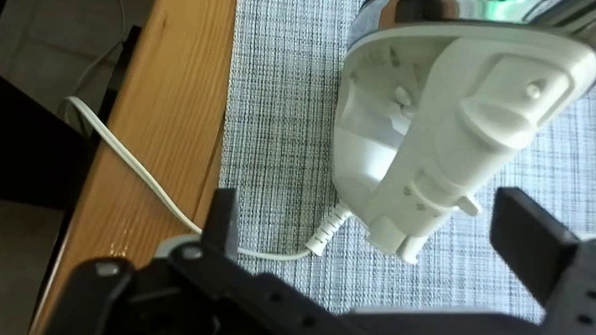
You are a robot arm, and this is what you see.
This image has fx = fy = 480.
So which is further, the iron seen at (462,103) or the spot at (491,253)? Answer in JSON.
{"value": "spot at (491,253)"}

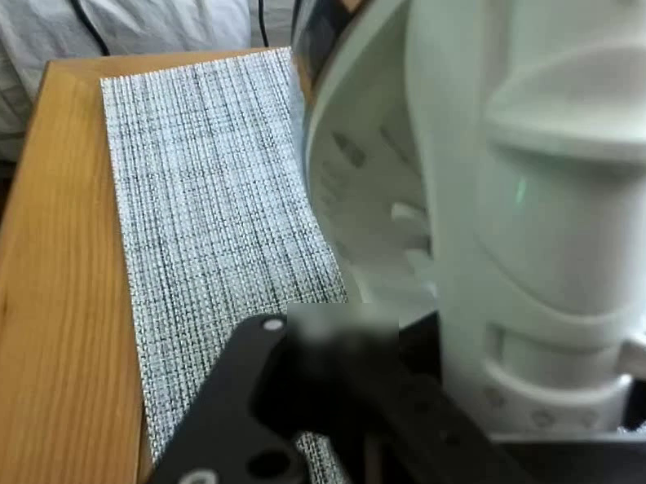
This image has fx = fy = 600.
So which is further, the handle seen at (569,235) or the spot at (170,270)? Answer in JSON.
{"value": "spot at (170,270)"}

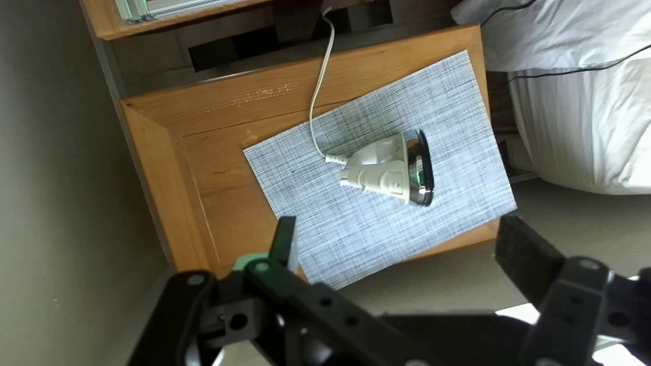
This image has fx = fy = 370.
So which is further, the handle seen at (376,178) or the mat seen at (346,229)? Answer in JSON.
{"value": "mat"}

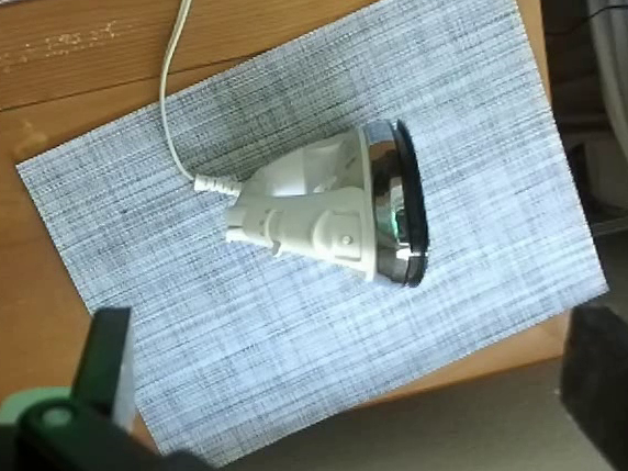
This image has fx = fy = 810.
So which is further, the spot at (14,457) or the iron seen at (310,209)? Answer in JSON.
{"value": "iron seen at (310,209)"}

